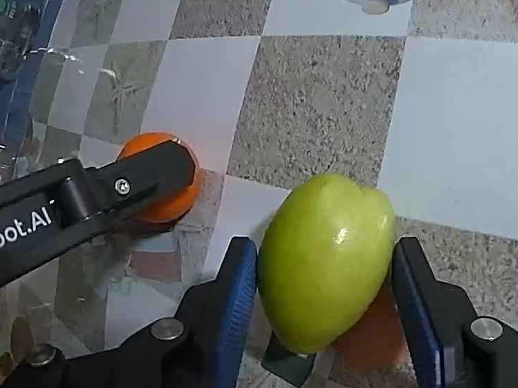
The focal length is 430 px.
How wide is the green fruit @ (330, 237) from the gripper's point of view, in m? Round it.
about 0.03 meters
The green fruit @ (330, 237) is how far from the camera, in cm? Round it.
about 10 centimeters
